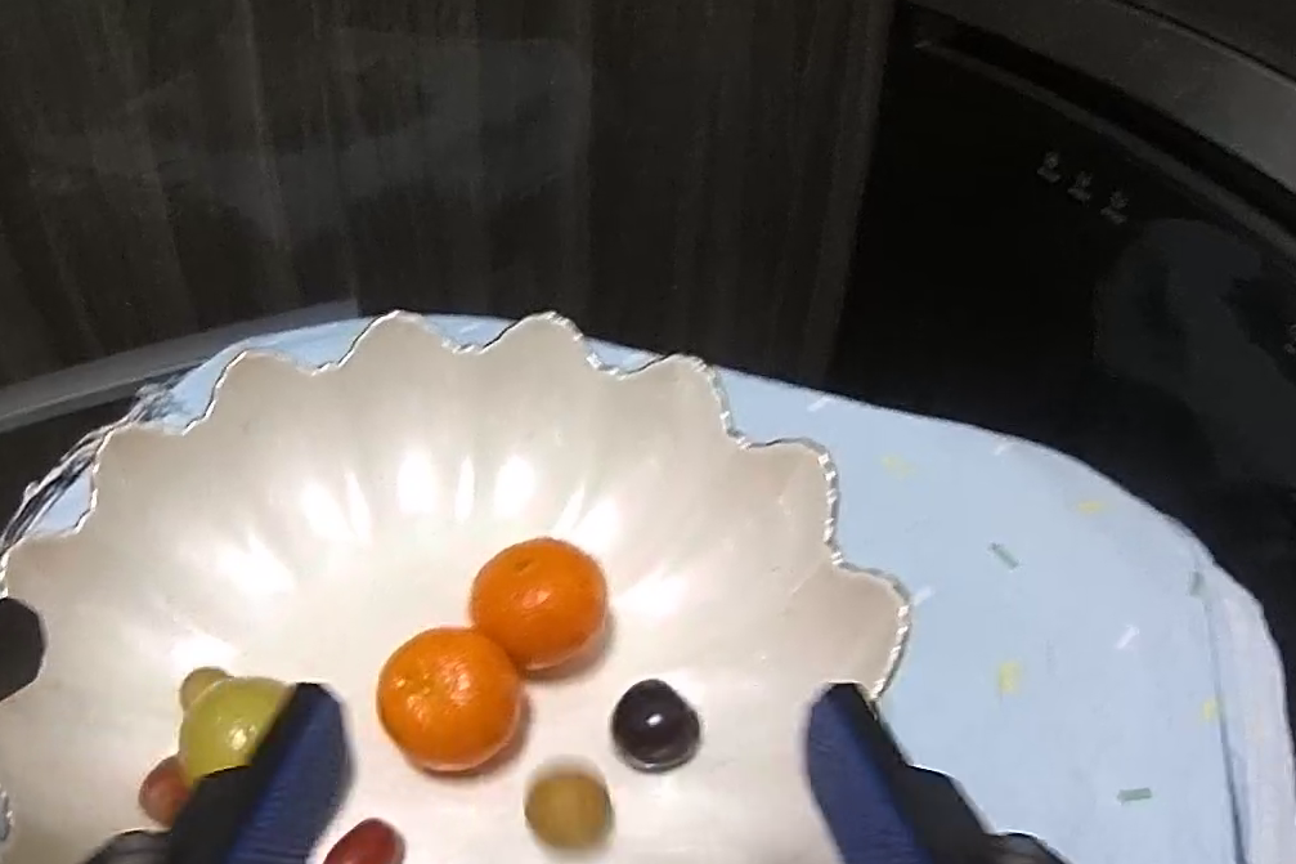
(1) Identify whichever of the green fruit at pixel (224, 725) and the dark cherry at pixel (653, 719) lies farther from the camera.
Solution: dark cherry
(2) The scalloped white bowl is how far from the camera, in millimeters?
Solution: 306
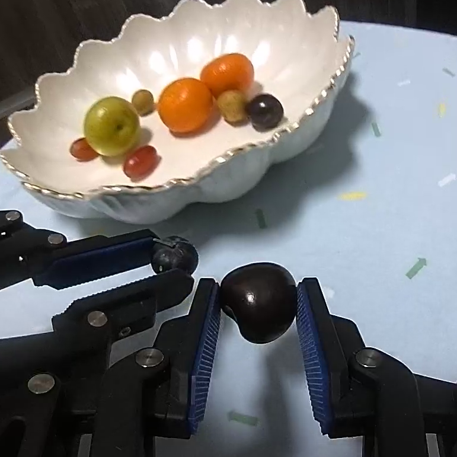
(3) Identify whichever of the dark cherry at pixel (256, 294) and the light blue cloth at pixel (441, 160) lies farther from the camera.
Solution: light blue cloth
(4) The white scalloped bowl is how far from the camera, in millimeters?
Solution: 295
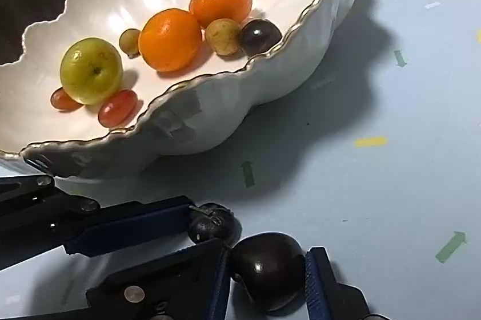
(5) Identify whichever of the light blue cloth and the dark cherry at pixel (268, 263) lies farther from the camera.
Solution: light blue cloth
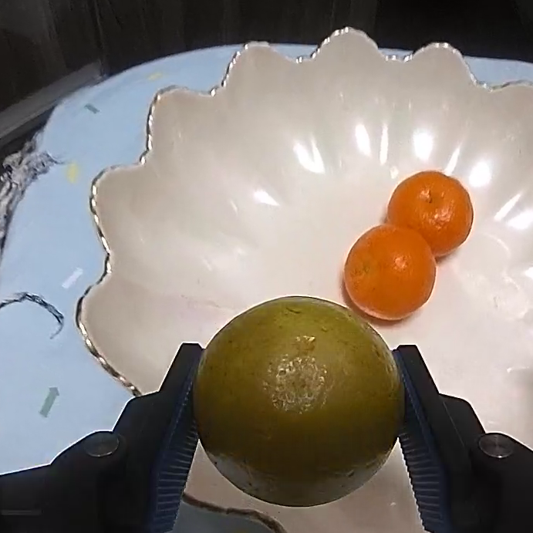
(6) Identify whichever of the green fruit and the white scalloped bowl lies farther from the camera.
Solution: white scalloped bowl
